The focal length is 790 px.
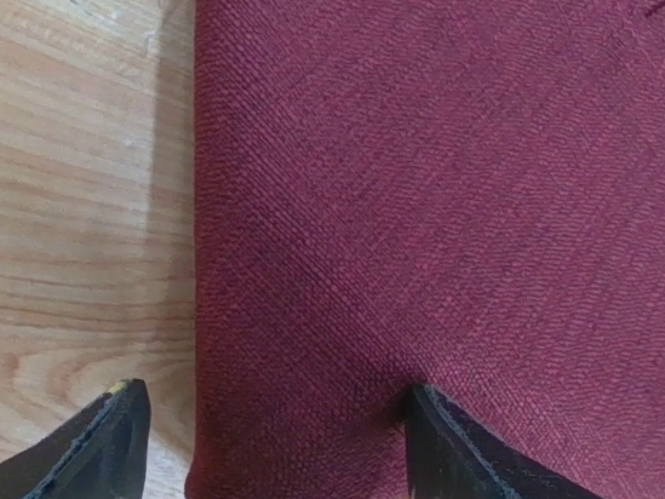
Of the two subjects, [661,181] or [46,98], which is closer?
[46,98]

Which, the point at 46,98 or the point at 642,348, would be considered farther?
the point at 642,348

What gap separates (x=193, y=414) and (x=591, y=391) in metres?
0.104

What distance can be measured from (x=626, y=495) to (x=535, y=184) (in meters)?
0.098

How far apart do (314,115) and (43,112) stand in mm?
53

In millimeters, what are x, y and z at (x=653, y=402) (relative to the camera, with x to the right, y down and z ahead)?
(87, 42, 218)

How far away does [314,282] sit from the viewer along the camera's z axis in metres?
0.164

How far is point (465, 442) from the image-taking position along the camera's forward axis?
0.364 ft

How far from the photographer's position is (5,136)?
0.138 metres

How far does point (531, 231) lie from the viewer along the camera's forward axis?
191 millimetres

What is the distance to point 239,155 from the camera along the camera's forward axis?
156mm

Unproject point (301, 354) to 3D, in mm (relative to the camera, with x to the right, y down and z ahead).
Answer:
(-7, 22, 163)

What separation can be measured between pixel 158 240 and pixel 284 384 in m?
0.039

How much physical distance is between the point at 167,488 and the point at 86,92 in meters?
0.085

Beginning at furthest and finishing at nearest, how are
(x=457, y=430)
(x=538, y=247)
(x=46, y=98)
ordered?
(x=538, y=247), (x=46, y=98), (x=457, y=430)

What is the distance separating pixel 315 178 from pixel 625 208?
0.088 m

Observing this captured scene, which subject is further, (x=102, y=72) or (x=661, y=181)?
(x=661, y=181)

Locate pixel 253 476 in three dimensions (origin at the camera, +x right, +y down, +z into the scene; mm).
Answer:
(-16, 47, 159)

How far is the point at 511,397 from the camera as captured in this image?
0.192 m

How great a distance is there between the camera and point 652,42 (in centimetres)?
20.1

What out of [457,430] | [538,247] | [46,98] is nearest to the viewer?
[457,430]

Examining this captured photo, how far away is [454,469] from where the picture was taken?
4.28 inches

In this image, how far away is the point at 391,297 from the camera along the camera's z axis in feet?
0.569
